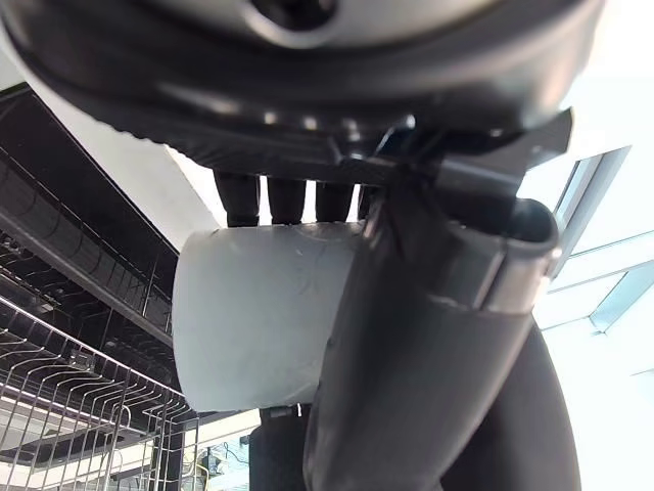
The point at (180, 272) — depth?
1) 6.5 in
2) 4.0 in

2)

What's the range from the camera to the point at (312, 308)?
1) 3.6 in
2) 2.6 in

1)

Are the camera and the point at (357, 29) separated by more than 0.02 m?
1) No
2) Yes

2)

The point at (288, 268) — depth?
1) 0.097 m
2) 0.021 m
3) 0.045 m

1)

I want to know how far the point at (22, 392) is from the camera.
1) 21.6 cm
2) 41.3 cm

2)

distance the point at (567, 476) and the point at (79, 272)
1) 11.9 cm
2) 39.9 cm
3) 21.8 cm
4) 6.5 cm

2)

